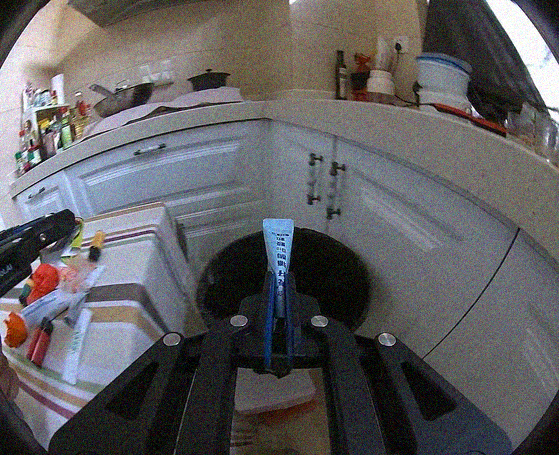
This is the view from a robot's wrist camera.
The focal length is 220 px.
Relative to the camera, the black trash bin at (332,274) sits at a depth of 405mm.
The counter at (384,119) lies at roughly 215mm from the camera.
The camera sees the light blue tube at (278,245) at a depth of 134mm.
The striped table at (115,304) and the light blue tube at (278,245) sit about 212mm from each other.
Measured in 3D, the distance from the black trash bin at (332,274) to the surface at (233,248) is 196mm.
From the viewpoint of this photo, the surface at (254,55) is 944mm away.
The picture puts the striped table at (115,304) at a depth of 183mm.
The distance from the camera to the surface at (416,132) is 178mm.
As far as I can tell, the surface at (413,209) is 244mm from the camera.
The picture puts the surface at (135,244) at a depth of 282mm.
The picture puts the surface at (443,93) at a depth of 374mm.
